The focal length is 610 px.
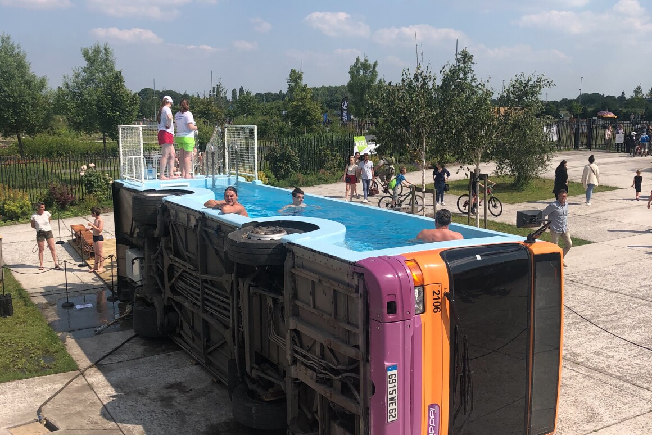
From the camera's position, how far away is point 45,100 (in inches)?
1464

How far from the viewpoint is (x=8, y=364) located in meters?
8.73

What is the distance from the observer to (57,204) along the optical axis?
21.0 m

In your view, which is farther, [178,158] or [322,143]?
[322,143]

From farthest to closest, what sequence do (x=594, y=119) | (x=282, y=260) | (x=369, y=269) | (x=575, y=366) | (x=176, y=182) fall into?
(x=594, y=119) → (x=176, y=182) → (x=575, y=366) → (x=282, y=260) → (x=369, y=269)

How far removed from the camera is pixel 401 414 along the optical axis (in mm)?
4625

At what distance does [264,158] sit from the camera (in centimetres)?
2773

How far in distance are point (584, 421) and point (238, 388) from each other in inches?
155

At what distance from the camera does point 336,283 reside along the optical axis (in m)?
4.98

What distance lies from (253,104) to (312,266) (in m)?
59.6

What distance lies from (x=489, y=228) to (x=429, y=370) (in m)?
12.9

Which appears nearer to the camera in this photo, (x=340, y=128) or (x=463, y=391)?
(x=463, y=391)

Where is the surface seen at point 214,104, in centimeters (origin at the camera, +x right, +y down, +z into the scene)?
(-991, -1006, 5416)

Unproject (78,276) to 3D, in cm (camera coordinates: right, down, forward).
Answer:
(-562, 134, 1381)

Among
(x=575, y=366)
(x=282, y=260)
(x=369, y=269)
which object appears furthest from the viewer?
(x=575, y=366)

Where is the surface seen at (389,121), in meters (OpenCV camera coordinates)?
(1.76, -2.67, 16.88)

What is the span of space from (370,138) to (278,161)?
611 centimetres

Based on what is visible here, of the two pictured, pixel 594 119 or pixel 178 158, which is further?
pixel 594 119

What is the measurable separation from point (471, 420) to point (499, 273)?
4.07 feet

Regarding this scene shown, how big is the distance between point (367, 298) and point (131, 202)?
269 inches

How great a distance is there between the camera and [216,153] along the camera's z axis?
13484mm

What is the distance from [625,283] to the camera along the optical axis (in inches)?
467

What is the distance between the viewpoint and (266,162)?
90.8 ft
